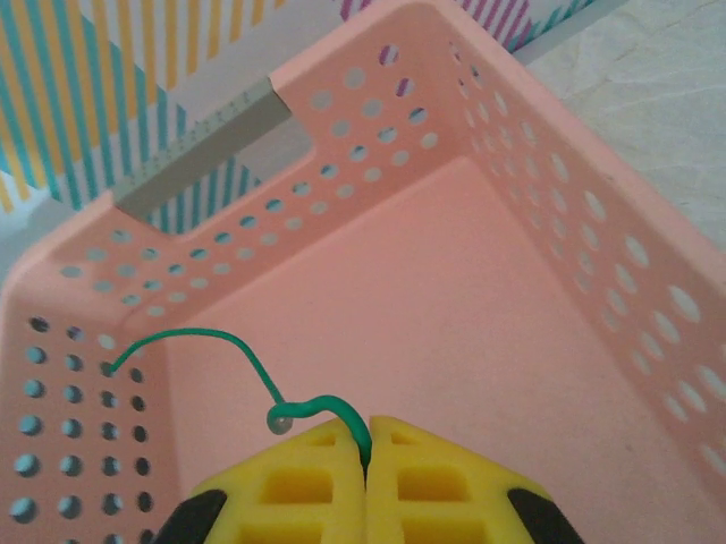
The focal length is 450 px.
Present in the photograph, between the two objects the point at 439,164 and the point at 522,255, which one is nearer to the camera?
the point at 522,255

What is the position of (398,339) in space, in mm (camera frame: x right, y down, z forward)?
(17, 28, 188)

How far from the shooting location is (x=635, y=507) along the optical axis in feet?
0.439

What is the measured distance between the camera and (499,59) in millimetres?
121

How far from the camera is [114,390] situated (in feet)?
0.666

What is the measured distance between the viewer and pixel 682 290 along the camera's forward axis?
0.291ft

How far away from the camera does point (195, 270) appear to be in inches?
8.43

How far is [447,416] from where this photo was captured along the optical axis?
168 mm

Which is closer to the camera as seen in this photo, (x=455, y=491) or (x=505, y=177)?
(x=455, y=491)

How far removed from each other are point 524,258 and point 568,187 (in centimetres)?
6.5

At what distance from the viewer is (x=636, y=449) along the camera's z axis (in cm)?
13.9

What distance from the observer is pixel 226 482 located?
65 millimetres

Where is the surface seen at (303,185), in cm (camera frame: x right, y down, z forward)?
(-2.4, -3.9, 19.6)

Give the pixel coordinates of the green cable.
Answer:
(204,332)

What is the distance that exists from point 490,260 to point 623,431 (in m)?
0.077

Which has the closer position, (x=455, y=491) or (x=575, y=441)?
(x=455, y=491)

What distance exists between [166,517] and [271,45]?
219 mm

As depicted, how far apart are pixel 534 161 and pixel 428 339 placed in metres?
0.083
